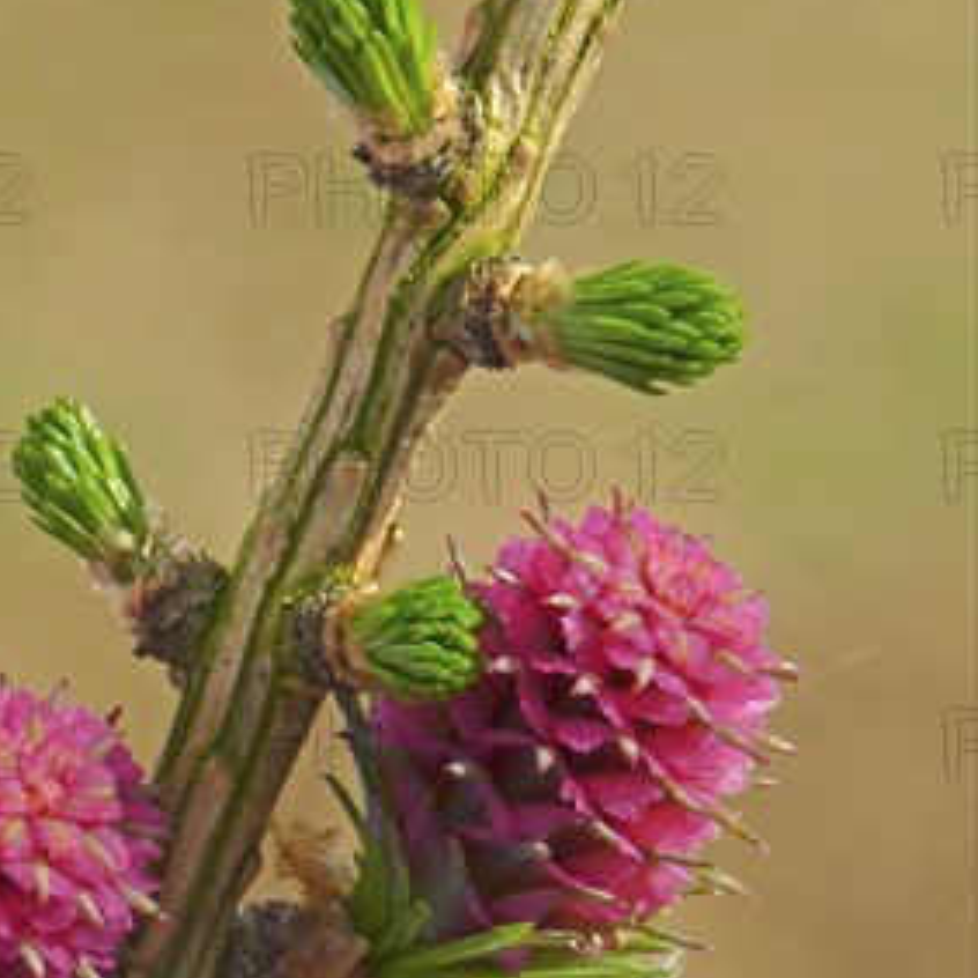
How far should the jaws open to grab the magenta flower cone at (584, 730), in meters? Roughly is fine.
Around 0.01 meters across.
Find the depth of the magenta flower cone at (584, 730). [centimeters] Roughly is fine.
About 15 centimeters from the camera.
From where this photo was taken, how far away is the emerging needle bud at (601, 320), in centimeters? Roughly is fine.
Roughly 15 centimeters.
